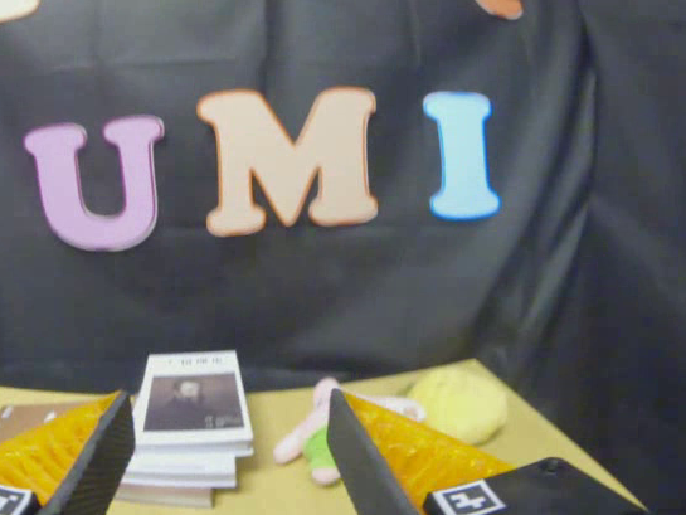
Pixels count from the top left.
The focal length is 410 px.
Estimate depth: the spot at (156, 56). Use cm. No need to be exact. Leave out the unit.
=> 67
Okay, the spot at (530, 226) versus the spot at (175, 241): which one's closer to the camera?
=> spot at (175, 241)
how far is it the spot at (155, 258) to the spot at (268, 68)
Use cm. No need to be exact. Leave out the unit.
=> 51
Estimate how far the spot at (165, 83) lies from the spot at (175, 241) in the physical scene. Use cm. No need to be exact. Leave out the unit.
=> 37
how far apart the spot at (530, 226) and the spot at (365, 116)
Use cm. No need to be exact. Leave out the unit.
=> 52
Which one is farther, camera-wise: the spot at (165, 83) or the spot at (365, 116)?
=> spot at (365, 116)
